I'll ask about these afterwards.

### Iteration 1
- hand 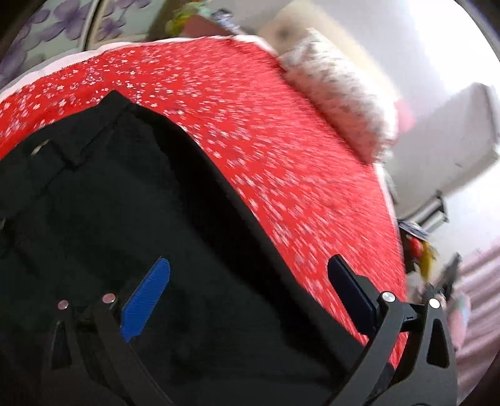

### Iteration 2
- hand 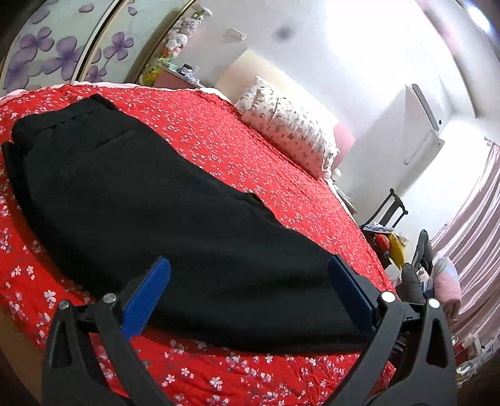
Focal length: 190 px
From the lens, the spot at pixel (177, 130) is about 43 cm away.
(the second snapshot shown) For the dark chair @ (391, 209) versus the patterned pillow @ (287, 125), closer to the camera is the patterned pillow.
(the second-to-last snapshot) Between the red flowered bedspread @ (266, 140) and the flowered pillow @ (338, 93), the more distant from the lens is the flowered pillow.
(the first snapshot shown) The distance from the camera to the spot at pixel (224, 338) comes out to 14 cm.
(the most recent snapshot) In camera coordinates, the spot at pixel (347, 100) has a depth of 169 cm.
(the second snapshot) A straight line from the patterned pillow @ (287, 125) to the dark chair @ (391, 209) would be 163 cm long.
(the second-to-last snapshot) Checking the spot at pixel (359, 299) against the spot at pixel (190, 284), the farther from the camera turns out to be the spot at pixel (190, 284).
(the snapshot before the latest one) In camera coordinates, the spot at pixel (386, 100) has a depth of 77 cm.
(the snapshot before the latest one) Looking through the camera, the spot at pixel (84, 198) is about 12 cm away.
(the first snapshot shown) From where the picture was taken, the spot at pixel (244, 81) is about 49 cm away.
